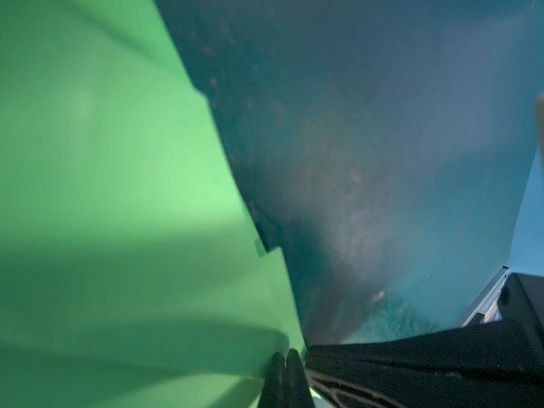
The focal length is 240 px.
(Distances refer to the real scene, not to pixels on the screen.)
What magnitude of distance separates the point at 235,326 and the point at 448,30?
164 millimetres

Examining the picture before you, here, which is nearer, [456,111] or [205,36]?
[205,36]

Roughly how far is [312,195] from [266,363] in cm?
6.3

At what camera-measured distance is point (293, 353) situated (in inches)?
3.32

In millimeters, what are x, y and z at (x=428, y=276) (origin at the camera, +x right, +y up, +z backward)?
(129, -56, -183)

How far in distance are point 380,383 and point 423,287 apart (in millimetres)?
132

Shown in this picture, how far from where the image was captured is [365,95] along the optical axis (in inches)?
3.69

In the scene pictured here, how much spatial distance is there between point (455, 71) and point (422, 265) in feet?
0.397

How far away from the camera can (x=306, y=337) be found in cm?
10.3

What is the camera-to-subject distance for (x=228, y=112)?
0.209ft

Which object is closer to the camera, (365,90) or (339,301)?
(365,90)

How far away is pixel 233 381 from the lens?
0.080m

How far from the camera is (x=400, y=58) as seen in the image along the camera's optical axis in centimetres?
10.2

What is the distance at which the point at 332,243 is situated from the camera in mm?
101

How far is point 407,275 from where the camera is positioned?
0.517 ft

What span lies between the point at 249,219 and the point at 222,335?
1.41 inches

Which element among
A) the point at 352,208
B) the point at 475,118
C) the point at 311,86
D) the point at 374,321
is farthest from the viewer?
the point at 475,118

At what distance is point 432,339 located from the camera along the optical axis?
86 millimetres

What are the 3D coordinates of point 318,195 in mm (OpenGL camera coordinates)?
(18, 3, -91)

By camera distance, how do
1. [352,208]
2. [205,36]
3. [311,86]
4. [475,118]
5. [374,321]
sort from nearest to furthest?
[205,36] → [311,86] → [352,208] → [374,321] → [475,118]

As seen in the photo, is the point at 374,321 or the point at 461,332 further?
the point at 374,321

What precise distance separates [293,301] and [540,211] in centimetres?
58.1

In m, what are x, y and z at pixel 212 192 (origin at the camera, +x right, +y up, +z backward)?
(-0.016, 0.002, -0.065)
